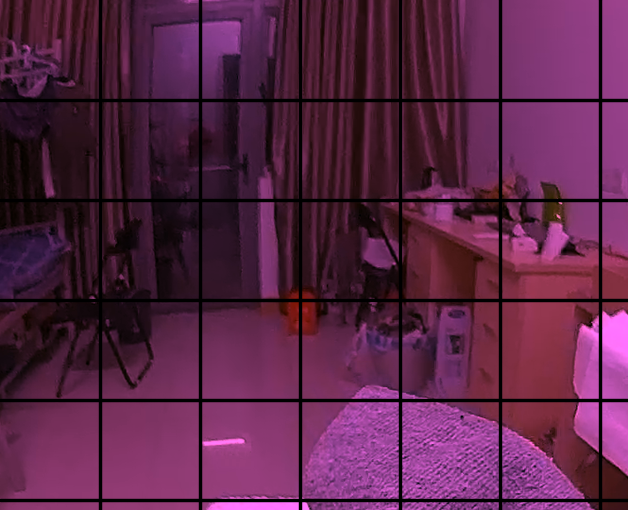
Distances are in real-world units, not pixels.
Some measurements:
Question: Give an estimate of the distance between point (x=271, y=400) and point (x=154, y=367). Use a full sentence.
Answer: The distance separating point (x=271, y=400) and point (x=154, y=367) is roughly 0.77 m.

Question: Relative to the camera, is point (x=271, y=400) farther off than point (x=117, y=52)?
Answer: nope

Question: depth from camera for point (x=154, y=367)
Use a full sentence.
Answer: Point (x=154, y=367) appears at a camera distance of 2.88 m.

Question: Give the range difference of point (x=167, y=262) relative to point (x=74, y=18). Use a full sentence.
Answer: The depth of point (x=167, y=262) exceeds that of point (x=74, y=18) by 0.55 m.

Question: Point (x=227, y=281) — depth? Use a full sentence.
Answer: Seen from the camera, point (x=227, y=281) lies at a depth of 3.88 m.

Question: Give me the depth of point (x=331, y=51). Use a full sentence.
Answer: Along the camera's viewing axis, point (x=331, y=51) is 3.52 m out.

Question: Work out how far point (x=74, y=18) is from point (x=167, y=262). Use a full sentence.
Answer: Point (x=74, y=18) and point (x=167, y=262) sit about 1.77 m from each other.

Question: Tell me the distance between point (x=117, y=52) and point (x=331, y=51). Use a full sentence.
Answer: In the real scene, point (x=117, y=52) and point (x=331, y=51) are separated by 1.32 m, point to point.

